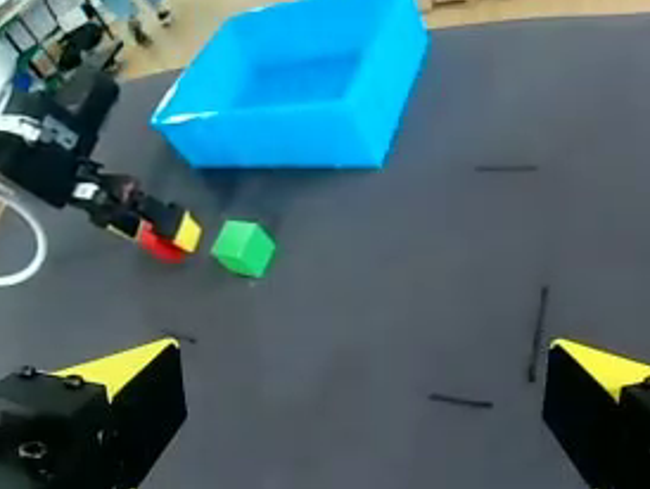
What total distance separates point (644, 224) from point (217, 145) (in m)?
0.350

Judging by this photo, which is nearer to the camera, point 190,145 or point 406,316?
point 406,316

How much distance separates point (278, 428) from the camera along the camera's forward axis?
301 mm

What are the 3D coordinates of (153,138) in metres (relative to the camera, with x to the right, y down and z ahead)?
(-0.215, -0.125, 0.589)

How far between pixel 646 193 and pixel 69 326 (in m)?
0.506

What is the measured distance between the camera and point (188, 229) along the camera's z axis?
1.334 ft

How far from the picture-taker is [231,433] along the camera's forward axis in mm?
313

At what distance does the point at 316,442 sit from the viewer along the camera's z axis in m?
0.283

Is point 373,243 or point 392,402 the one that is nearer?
point 392,402

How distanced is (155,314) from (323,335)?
6.62 inches

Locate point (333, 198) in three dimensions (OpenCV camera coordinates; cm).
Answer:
(0.6, -3.6, 39.1)

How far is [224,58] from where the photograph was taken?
0.505 metres

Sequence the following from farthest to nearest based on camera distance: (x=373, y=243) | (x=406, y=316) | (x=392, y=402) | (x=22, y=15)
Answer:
(x=22, y=15) → (x=373, y=243) → (x=406, y=316) → (x=392, y=402)

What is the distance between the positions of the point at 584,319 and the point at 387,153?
0.672 feet

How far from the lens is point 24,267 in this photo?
56.7 cm

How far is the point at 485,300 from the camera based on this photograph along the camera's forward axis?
11.19 inches

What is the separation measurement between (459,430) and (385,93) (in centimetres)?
25.0

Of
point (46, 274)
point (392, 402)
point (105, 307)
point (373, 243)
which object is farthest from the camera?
point (46, 274)

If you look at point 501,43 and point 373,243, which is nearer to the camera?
point 373,243

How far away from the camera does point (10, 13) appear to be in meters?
3.458

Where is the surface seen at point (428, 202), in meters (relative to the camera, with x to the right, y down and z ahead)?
(0.072, -0.029, 0.346)

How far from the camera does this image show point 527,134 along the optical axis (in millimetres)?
336

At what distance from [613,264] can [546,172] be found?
8.5 centimetres
